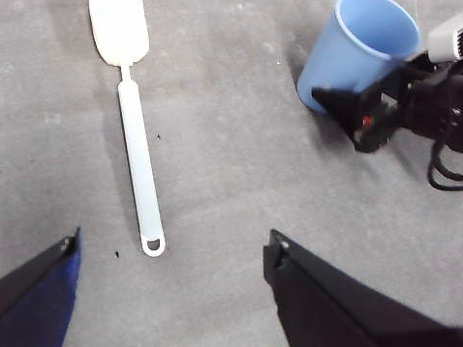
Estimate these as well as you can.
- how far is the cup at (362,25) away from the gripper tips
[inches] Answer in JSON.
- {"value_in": 14.9}
